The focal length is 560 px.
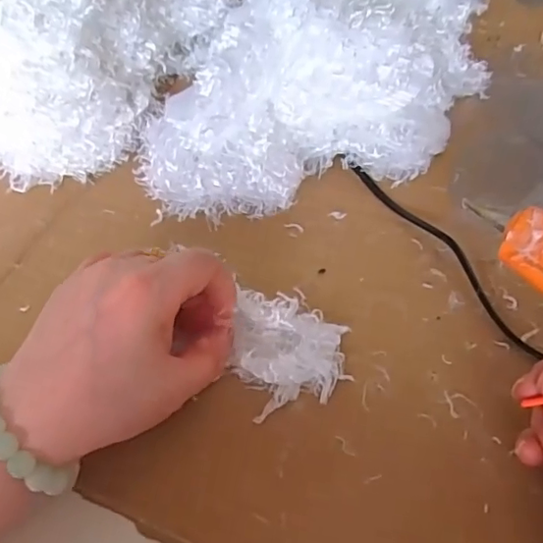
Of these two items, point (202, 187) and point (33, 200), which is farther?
point (33, 200)

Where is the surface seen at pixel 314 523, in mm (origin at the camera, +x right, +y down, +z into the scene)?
(20, 114, 253)

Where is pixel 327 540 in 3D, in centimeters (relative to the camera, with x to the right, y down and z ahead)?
(2.5, 12.0, 24.8)

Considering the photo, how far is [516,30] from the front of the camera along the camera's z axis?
0.444m

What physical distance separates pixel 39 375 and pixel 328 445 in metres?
0.135

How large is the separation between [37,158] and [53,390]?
207 mm

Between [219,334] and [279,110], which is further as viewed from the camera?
[279,110]

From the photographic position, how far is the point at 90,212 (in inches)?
14.74

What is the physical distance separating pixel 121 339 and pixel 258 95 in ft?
0.650

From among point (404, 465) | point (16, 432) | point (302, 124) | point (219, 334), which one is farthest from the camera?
point (302, 124)

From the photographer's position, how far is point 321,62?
1.120 ft

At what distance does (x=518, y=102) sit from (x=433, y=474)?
27.3 centimetres

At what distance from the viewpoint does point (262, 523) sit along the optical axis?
25.5 centimetres

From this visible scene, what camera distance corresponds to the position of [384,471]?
0.260 metres

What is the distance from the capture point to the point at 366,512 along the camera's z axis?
0.252 meters

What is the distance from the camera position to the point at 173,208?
0.361 meters

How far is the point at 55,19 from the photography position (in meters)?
0.355

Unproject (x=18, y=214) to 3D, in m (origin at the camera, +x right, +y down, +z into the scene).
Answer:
(-0.171, -0.038, 0.381)

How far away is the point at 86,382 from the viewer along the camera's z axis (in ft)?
0.757

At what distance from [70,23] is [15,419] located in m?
0.255

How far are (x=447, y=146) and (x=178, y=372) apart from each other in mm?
242

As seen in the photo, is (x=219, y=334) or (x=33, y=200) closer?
(x=219, y=334)

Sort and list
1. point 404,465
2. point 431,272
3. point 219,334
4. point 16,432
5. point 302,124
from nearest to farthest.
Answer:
point 16,432 < point 404,465 < point 219,334 < point 431,272 < point 302,124
